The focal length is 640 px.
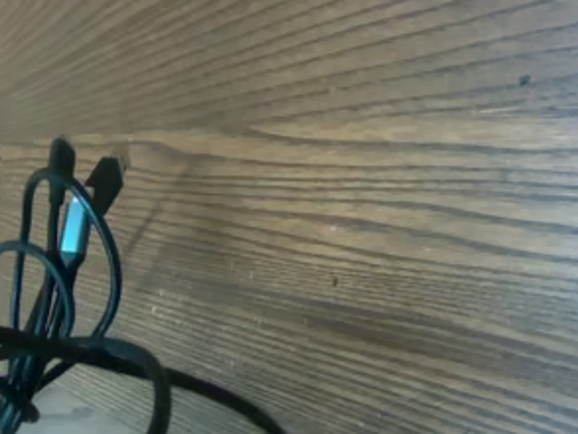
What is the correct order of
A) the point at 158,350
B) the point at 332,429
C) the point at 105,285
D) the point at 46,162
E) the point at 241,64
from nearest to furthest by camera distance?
1. the point at 332,429
2. the point at 241,64
3. the point at 158,350
4. the point at 105,285
5. the point at 46,162

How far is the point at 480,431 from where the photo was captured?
0.731ft

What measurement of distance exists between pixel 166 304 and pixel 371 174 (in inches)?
5.25

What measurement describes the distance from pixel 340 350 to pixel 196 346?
3.31 inches

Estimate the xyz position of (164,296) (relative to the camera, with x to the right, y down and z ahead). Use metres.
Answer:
(-0.065, 0.042, 0.327)

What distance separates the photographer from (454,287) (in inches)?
9.08

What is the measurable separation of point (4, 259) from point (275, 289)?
0.259m

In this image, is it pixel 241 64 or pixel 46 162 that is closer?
pixel 241 64

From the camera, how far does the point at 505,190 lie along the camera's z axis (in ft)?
0.728

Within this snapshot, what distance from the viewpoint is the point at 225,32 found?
30.7cm

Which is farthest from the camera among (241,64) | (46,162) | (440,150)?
(46,162)

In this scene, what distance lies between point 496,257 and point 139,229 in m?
0.191

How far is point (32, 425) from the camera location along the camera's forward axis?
0.409 m

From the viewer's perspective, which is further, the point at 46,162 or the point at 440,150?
the point at 46,162

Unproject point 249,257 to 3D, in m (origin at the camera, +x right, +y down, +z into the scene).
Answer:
(-0.019, 0.018, 0.291)

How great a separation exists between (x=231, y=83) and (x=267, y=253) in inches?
3.27

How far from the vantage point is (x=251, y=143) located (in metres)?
0.293

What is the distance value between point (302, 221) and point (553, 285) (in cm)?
9.9

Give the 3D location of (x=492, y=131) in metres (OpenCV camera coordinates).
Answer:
(0.066, -0.028, 0.226)

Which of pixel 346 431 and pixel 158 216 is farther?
pixel 158 216

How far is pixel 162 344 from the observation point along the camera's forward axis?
32.7 cm

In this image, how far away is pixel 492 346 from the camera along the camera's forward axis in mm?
222

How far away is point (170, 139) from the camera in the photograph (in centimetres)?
32.9
